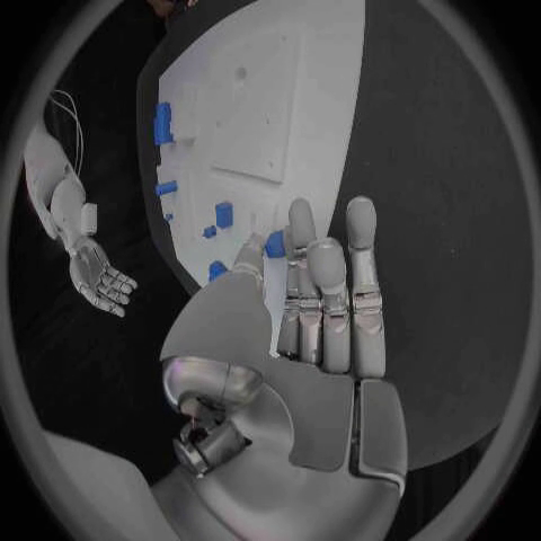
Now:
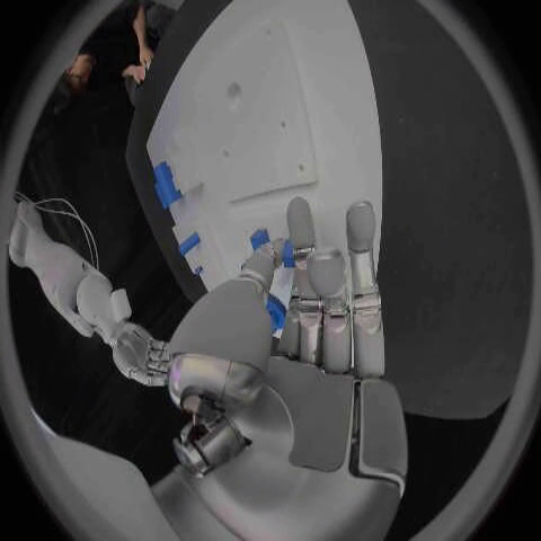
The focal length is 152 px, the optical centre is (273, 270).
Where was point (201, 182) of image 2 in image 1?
[193, 137]
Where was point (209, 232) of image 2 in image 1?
[187, 185]
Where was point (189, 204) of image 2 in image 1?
[178, 152]
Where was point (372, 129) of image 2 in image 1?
[340, 158]
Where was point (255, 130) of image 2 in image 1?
[246, 115]
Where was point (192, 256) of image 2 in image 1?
[166, 201]
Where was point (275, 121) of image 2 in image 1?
[263, 116]
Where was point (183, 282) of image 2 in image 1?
[153, 223]
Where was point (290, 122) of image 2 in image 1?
[274, 122]
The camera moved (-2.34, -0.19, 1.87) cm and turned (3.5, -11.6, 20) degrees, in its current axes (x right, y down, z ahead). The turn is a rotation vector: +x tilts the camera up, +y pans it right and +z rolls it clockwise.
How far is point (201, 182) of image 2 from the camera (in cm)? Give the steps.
In image 1: (193, 137)
Lens distortion: too large to triangulate
Depth by eye ≈ 18.3 cm
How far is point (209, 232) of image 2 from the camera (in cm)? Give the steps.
In image 1: (187, 185)
Lens distortion: too large to triangulate
Depth by eye ≈ 23.9 cm
